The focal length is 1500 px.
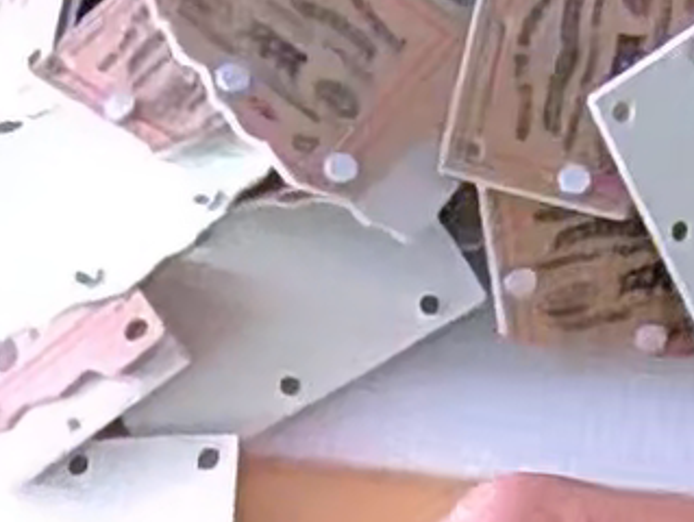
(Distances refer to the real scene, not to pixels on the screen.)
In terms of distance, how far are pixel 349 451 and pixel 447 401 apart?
0.03m

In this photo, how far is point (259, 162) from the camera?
1.050 feet

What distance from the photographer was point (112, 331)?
0.34 meters

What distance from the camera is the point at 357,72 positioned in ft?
1.07

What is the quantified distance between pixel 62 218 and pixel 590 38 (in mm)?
123

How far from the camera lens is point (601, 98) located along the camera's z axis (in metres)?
0.31

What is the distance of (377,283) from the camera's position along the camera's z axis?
34.4cm

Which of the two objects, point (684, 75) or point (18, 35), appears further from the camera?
point (18, 35)

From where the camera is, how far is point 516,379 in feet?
1.12

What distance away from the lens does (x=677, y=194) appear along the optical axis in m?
0.32

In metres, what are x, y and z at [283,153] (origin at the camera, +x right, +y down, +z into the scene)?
(-0.013, -0.023, 0.319)

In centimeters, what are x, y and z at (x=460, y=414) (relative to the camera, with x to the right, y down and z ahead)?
(2.6, 3.5, 34.2)

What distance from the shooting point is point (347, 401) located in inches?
13.47

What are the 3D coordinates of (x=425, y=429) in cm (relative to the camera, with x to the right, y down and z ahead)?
(1.8, 3.8, 34.2)

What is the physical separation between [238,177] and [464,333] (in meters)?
0.07

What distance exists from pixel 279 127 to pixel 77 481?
3.61 inches

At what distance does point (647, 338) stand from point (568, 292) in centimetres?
2.2

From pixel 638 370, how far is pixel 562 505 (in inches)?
2.94

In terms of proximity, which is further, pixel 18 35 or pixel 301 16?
pixel 18 35

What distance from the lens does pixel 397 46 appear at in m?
0.33
